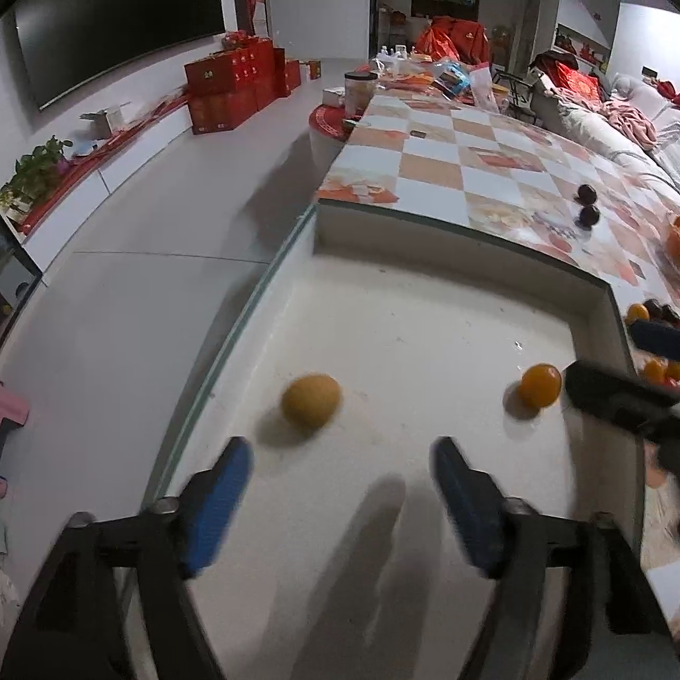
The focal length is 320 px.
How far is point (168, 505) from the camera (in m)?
0.073
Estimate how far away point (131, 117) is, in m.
1.214
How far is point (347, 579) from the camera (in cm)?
11.3
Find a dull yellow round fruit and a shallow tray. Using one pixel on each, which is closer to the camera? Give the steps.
Dull yellow round fruit: pixel (310, 401), depth ≈ 13.1 cm
Shallow tray: pixel (421, 335), depth ≈ 17.6 cm
Compare the depths: 13.1 < 17.6
Closer to the camera: dull yellow round fruit
